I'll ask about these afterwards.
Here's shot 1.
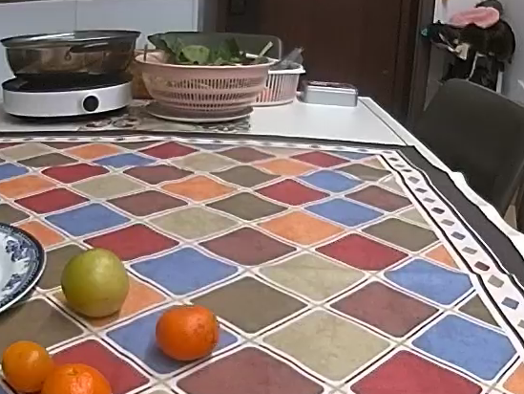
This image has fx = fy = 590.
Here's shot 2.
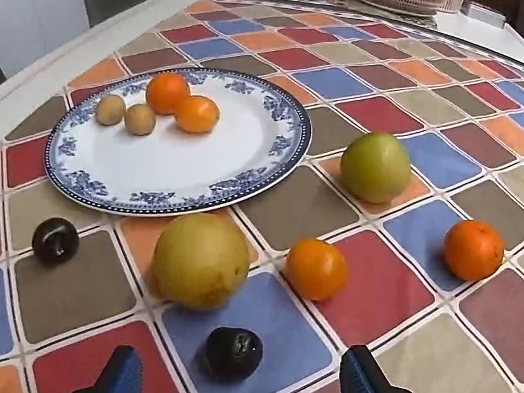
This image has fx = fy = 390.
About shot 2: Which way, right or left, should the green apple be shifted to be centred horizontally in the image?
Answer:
left
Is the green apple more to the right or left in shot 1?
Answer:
left
